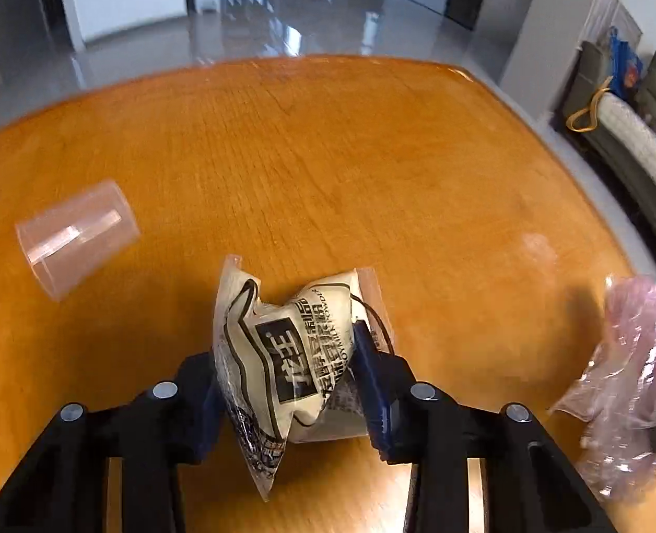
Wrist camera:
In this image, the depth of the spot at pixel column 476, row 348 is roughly 15.0 centimetres.
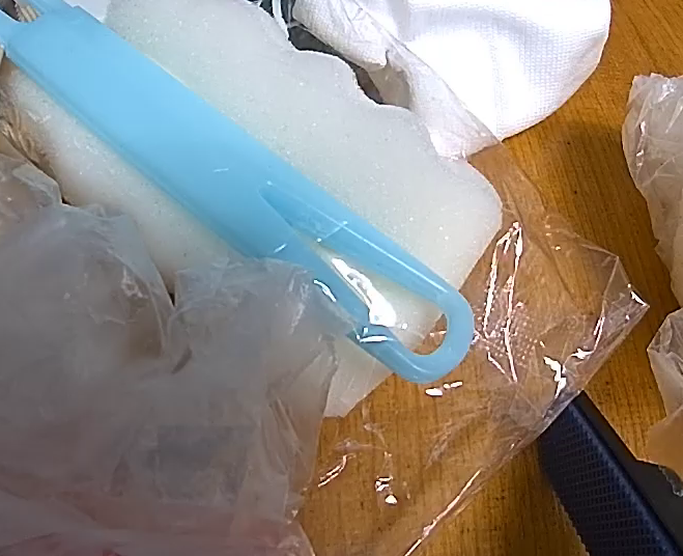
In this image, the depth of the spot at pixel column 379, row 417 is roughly 11.4 centimetres.
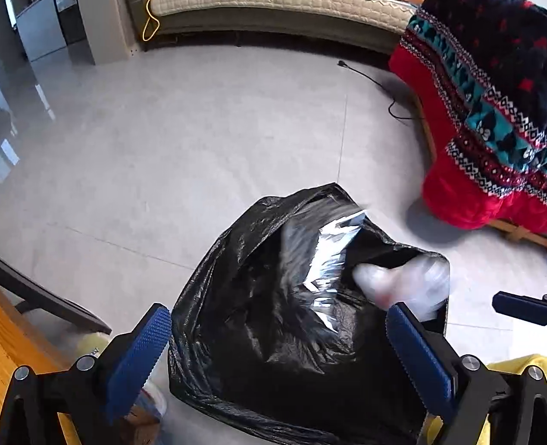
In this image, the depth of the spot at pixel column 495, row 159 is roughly 37.1 centimetres.
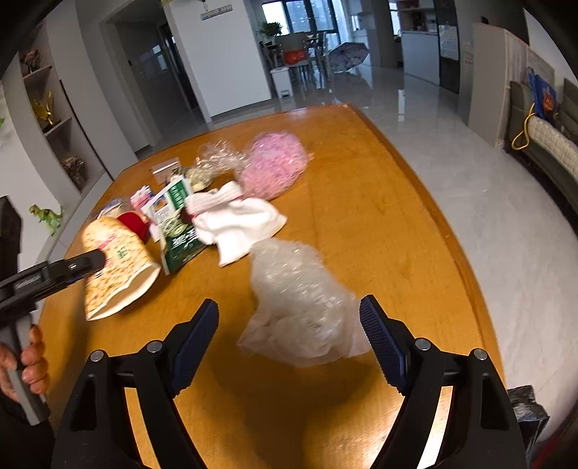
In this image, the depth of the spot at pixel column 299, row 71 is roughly 243.1 centimetres.
